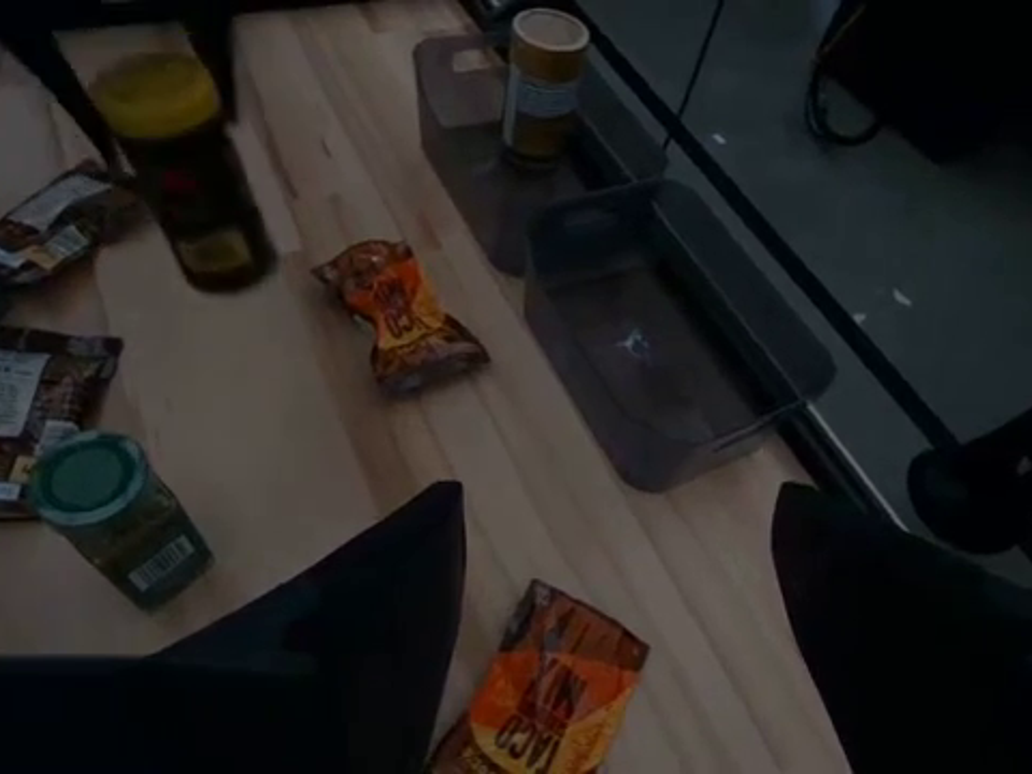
Input: In this gripper camera view, is the green-lidded jar seen at (x=99, y=497) narrow enough to fit between fingers that open to 2 cm? (Y/N)
Output: N.
Input: Which side is the yellow-lidded jar seen at (x=158, y=104) on compared to the orange packet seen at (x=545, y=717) in the image, right or left?
Output: Left.
Input: In comparison with the green-lidded jar seen at (x=99, y=497), is the orange packet positioned left or right in the photo?
Output: Right.
